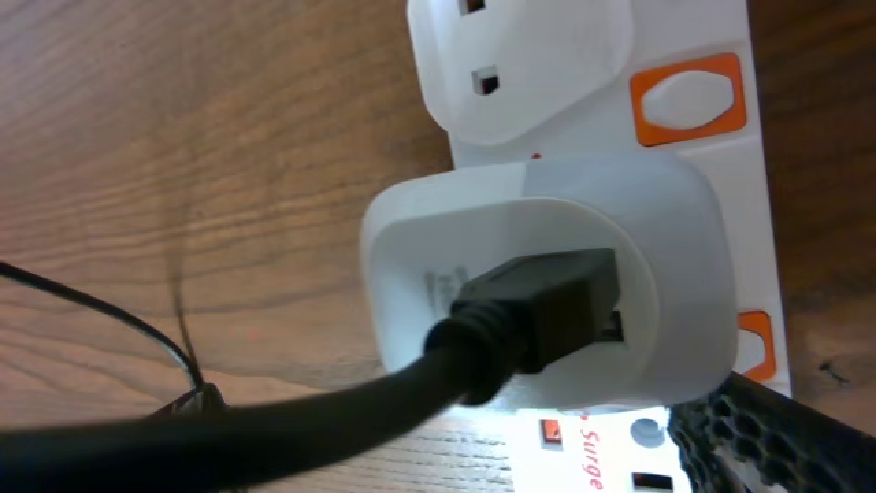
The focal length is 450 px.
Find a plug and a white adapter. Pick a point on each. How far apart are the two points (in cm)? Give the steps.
Plug: at (515, 56), depth ≈ 9.7 cm
White adapter: at (463, 219), depth ≈ 7.8 cm
Offset across the image ≈ 3.9 cm
Depth offset = 9.7 - 7.8 = 1.9 cm
Total distance = √(offset across the image² + depth offset²) = √(3.9² + 1.9²) = 4.3 cm
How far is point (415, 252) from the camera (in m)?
0.084
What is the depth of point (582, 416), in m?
0.108
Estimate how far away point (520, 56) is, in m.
0.096
